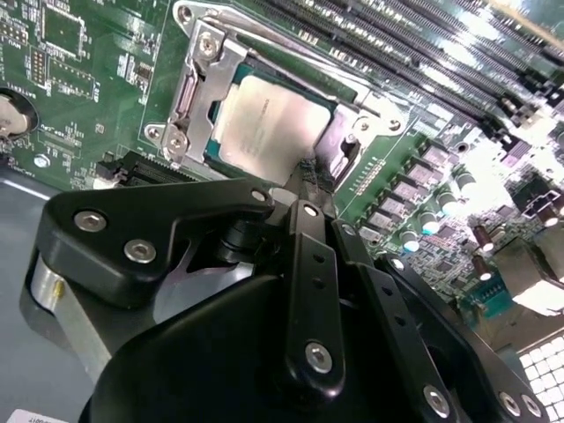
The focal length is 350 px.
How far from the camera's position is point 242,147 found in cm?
15.5

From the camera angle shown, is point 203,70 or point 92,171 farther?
point 92,171

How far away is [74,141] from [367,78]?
0.469ft

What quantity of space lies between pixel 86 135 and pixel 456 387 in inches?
7.17

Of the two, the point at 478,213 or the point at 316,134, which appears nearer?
the point at 316,134

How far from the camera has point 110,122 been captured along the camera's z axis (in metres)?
0.165

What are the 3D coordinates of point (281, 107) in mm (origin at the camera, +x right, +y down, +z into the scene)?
(0, -41, 141)

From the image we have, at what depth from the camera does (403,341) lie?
0.249ft

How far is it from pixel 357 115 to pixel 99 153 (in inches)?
5.07

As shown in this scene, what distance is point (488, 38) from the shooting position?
0.402ft

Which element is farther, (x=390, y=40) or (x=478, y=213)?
(x=478, y=213)

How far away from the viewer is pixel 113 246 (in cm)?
7.0

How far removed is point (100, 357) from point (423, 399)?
59 millimetres

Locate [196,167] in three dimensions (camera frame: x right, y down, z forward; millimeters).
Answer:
(-41, -20, 171)

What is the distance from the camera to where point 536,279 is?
157mm

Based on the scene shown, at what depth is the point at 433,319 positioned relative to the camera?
10.2cm

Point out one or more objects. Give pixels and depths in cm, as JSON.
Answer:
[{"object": "cpu cover", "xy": [196, 83], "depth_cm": 14.1}]

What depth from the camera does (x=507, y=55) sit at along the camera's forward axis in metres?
0.125
